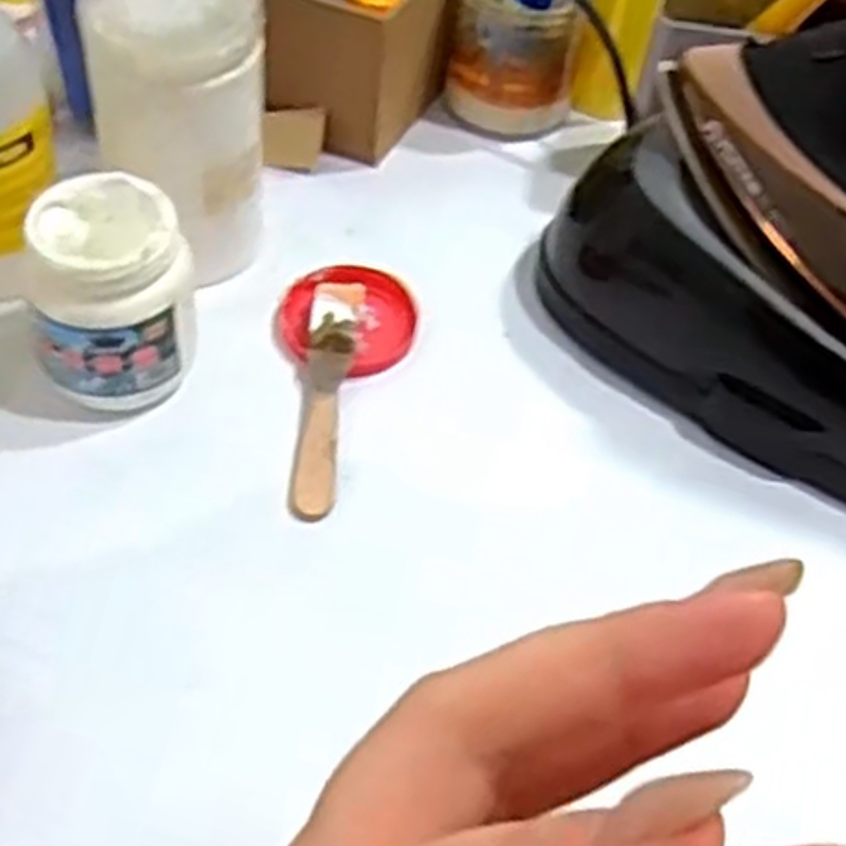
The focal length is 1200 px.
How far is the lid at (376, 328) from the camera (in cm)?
62.7
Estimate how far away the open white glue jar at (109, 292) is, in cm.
56.3
